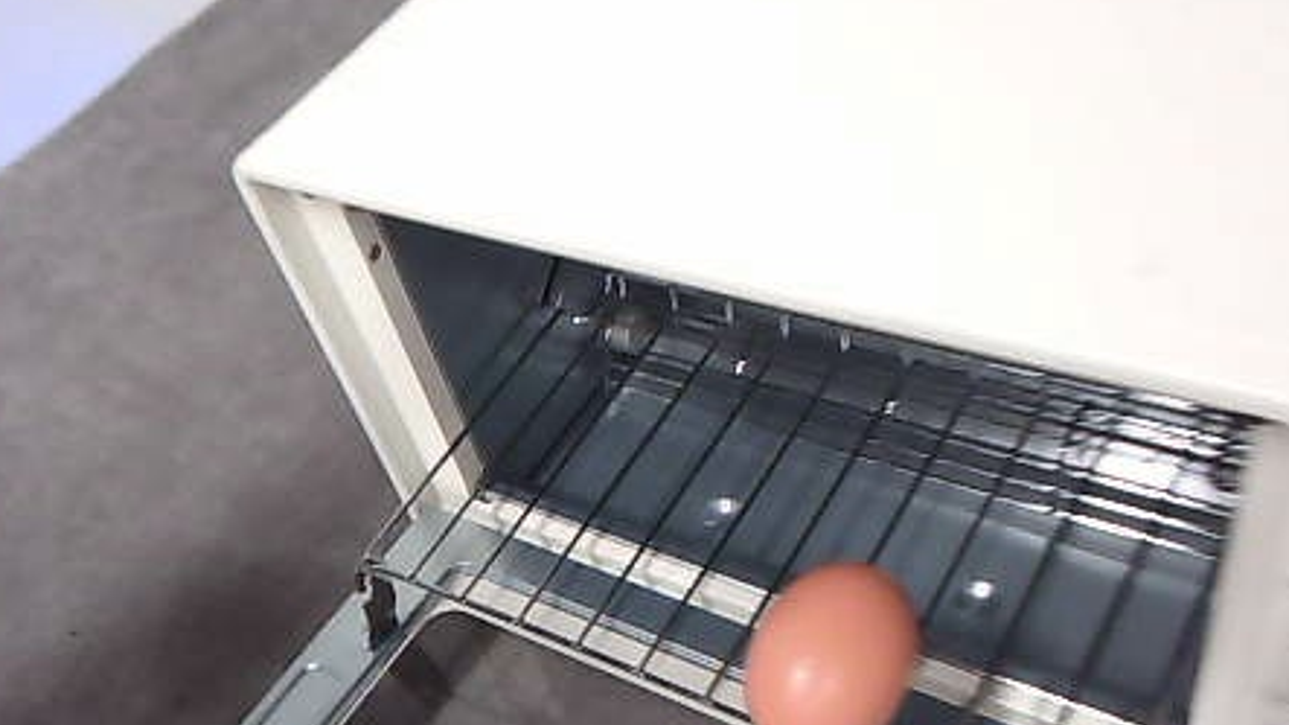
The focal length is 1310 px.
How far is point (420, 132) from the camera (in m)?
0.378
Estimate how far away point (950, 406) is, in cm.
49.0
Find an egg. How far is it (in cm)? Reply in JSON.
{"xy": [833, 656], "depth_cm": 36.2}
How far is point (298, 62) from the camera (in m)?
0.850
